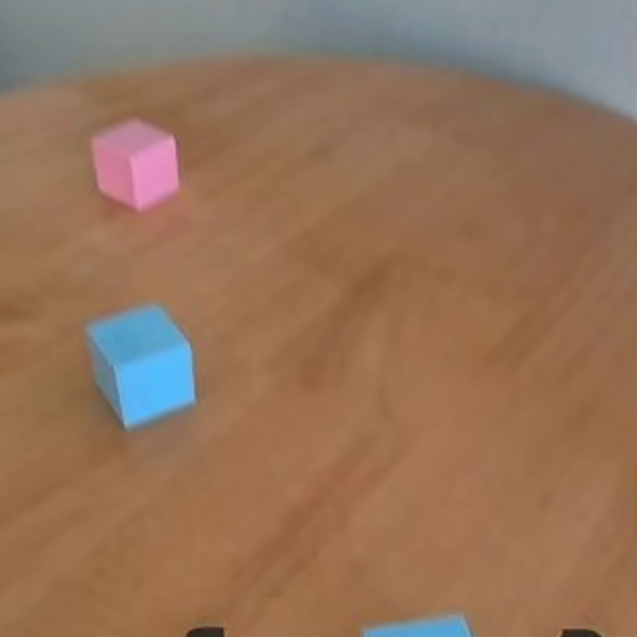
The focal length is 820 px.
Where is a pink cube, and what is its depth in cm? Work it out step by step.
Location: (135, 154)
Endpoints: (129, 120), (143, 208)
Apparent size = √((143 - 129)² + (208 - 120)²) = 89 px
Physical size ≈ 4.6 cm
Depth = focal length × physical size / apparent size = 820 × 4.6 / 89 = 42.4 cm
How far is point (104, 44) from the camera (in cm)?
104.9
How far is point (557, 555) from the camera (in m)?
0.29
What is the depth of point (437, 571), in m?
0.28
